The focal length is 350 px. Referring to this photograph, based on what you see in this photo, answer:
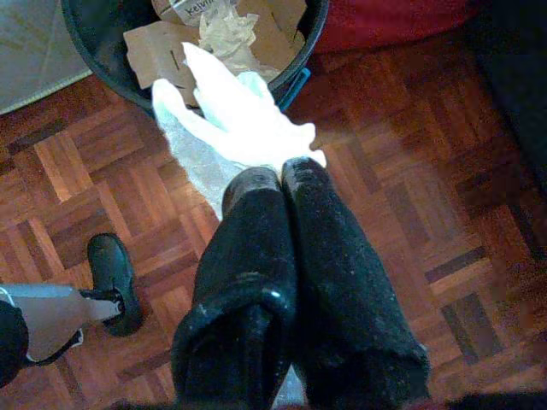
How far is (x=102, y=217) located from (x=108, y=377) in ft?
1.017

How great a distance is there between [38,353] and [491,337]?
74.8cm

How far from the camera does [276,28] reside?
17.88 inches

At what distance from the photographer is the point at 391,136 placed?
651 millimetres

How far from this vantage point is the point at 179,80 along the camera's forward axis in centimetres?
46.3

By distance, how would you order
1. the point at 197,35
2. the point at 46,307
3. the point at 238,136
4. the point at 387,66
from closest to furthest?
the point at 238,136, the point at 46,307, the point at 197,35, the point at 387,66

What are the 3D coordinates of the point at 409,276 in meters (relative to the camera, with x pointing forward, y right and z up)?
(0.670, 0.269, -0.138)

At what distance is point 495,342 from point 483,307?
7.3 centimetres

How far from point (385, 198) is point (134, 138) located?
49.2cm

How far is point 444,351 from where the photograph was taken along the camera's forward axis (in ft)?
2.218

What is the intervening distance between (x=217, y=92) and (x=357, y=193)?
0.574 meters

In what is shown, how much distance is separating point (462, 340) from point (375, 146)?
41.7cm

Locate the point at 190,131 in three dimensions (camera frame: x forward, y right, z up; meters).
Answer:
(0.105, -0.025, 0.022)

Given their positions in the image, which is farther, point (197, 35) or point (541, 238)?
point (541, 238)

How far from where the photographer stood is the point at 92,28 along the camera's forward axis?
16.66 inches

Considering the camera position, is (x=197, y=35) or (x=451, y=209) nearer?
(x=197, y=35)

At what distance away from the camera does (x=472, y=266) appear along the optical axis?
0.666 metres

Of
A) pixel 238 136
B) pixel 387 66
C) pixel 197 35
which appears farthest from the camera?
pixel 387 66

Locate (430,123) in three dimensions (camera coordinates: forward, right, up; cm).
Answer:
(64.9, 30.0, 15.6)

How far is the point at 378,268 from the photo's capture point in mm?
62

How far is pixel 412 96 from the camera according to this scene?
0.646 metres

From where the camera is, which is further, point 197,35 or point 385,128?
point 385,128

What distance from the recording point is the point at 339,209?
68 millimetres
